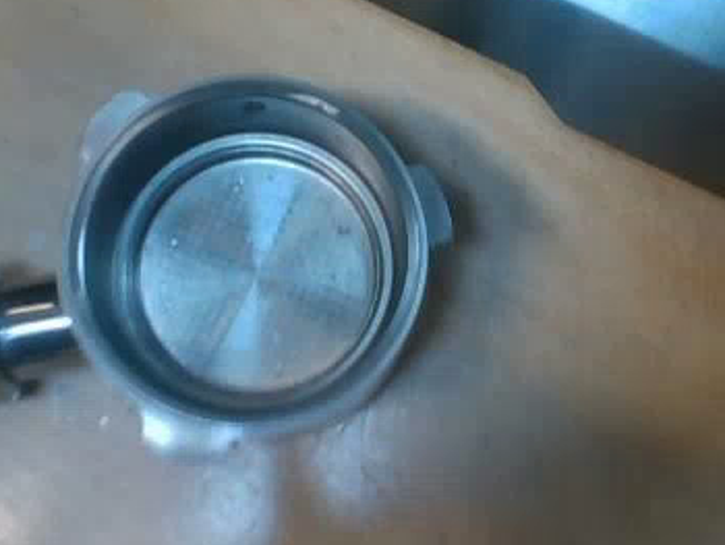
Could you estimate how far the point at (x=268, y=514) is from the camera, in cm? ~23.6 cm.
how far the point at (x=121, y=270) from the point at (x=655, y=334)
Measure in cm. ~9.9 cm.
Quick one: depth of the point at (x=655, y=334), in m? ~0.235 m.
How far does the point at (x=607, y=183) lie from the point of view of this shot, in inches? ~9.4 in.
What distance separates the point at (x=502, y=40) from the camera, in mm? ~212 mm.
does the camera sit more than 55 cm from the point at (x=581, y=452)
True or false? False.
